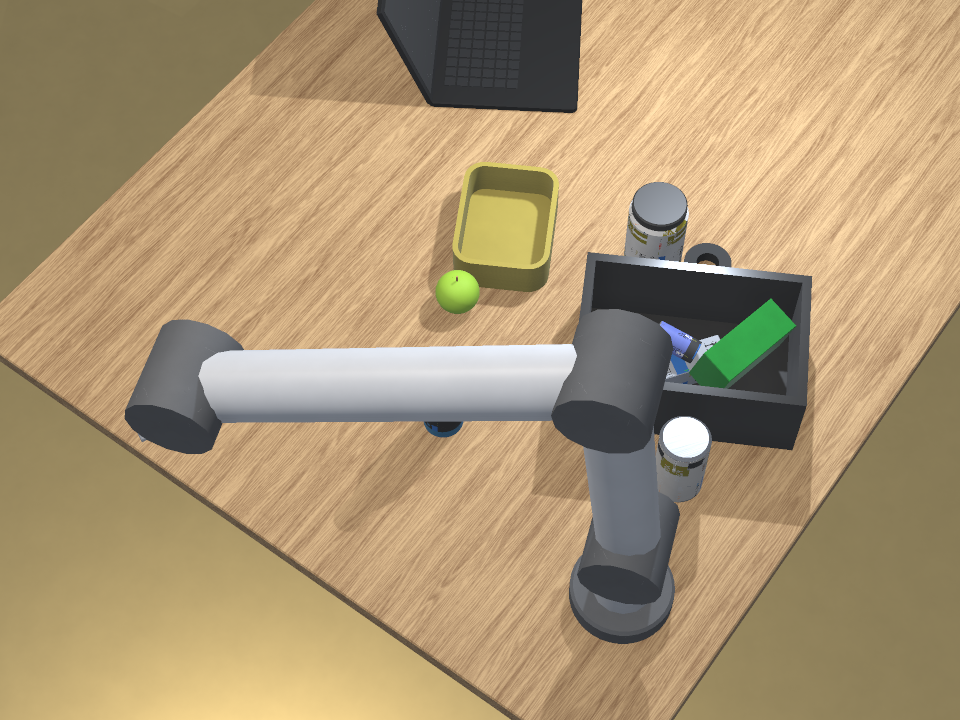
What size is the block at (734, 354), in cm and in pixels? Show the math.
True size ≈ 14.4 cm
Edge pixels: (699, 384), (784, 313)
Apparent size = √((784 - 699)² + (384 - 313)²) = 111 px
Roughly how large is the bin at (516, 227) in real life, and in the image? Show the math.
True size ≈ 13.9 cm
Edge pixels: (457, 220), (553, 232)
Apparent size = √((553 - 457)² + (232 - 220)²) = 97 px
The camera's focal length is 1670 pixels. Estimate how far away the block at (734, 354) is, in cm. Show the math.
Distance = focal length · true size / apparent size = 1670 · 14.4 / 111 = 216.6 cm
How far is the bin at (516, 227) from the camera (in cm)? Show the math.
Distance = focal length · true size / apparent size = 1670 · 13.9 / 97 = 239.3 cm
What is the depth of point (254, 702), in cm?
277.3
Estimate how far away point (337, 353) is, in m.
1.733
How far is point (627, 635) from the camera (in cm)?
205.6
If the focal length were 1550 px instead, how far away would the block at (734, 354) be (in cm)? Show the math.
Distance = focal length · true size / apparent size = 1550 · 14.4 / 111 = 201.1 cm
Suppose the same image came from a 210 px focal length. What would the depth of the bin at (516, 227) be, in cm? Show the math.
Distance = focal length · true size / apparent size = 210 · 13.9 / 97 = 30.1 cm
